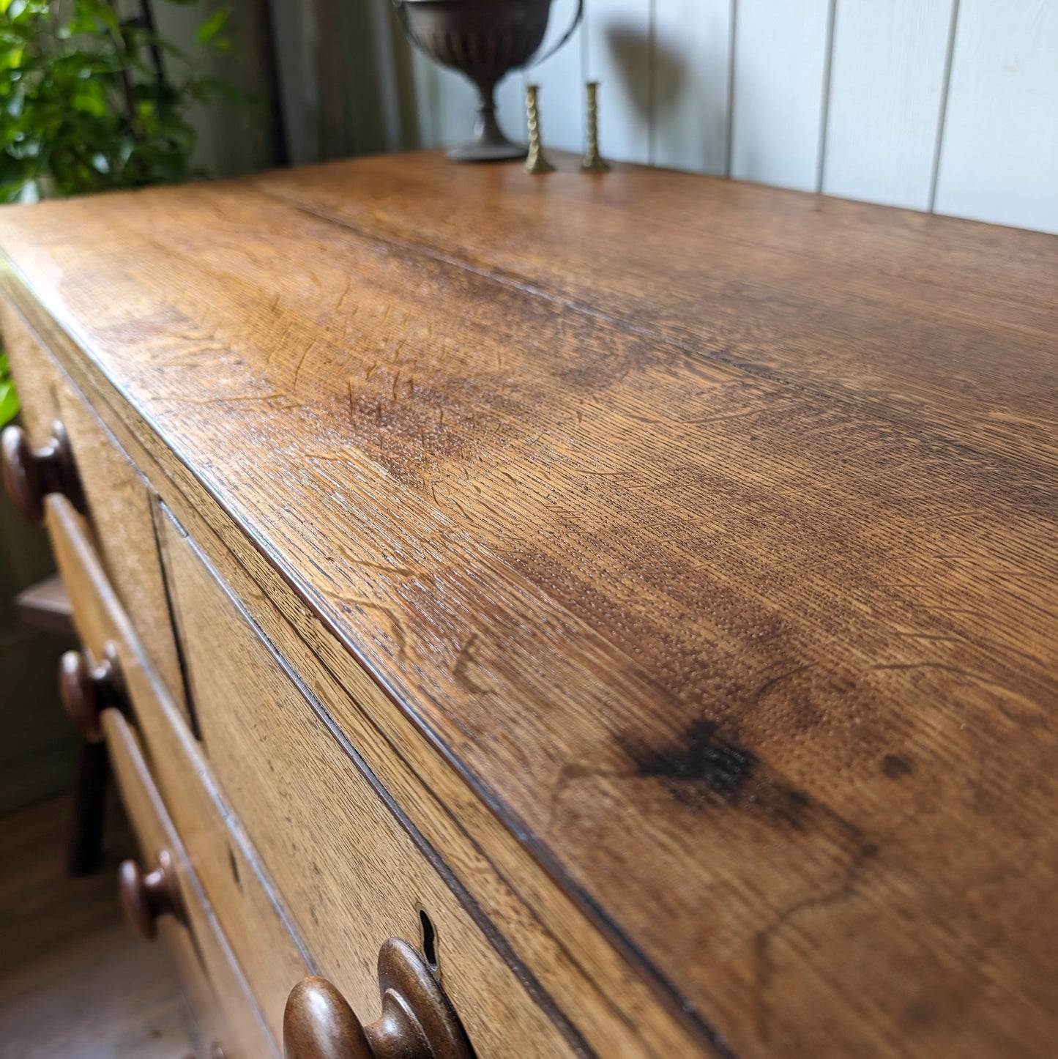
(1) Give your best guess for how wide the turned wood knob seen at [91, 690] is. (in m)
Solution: The width across the turned wood knob seen at [91, 690] works out to 0.049 m.
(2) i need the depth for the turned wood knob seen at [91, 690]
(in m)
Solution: The turned wood knob seen at [91, 690] lies at roughly 0.836 m from the camera.
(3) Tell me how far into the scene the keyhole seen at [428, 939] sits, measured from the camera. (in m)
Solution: Looking through the camera, the keyhole seen at [428, 939] is about 0.489 m away.
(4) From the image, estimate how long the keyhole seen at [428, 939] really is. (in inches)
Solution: Based on the photo, the length of the keyhole seen at [428, 939] is estimated at 0.9 in.
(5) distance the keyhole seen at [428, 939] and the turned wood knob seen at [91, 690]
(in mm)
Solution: The estimated distance from the turned wood knob seen at [91, 690] to the keyhole seen at [428, 939] is 407 mm.
